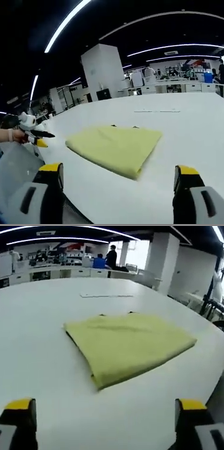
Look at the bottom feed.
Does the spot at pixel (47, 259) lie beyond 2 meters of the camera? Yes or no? Yes
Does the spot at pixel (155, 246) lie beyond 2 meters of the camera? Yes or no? Yes
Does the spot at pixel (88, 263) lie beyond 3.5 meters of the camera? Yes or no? No
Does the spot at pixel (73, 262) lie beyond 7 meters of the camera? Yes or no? No
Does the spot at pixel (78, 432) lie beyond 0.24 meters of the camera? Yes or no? No
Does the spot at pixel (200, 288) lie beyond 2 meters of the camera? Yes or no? Yes
